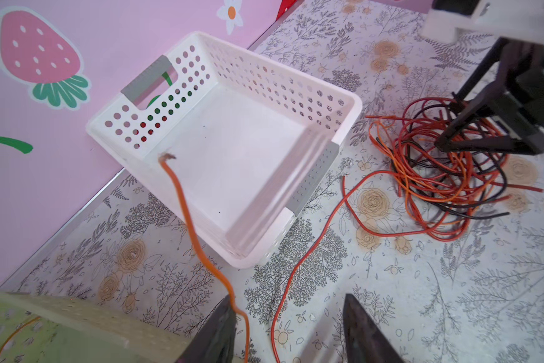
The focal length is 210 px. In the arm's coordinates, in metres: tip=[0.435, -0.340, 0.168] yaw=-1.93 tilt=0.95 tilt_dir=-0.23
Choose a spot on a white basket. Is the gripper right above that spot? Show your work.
White basket: pixel (252, 117)
Where the gripper would land: (313, 301)
Gap right in the picture ≈ -0.087 m
Gap up in the picture ≈ 0.254 m
Picture right, in the arm's axes = (cos(yaw), sin(yaw)) = (cos(-1.93), sin(-1.93)) = (-0.352, -0.936)
Picture up, in the arm's axes = (-sin(yaw), cos(yaw)) = (0.936, -0.352)
Move = gap right × picture right + gap up × picture up = -0.087 × (-0.352, -0.936) + 0.254 × (0.936, -0.352) = (0.268, -0.008) m
Goal = tip + move = (0.435, -0.340) + (0.268, -0.008) = (0.703, -0.348) m
Length of the move = √(0.268² + (-0.008)²) = 0.268 m
Lined up (within 0.02 m)? 0.268 ≥ 0.02, so no
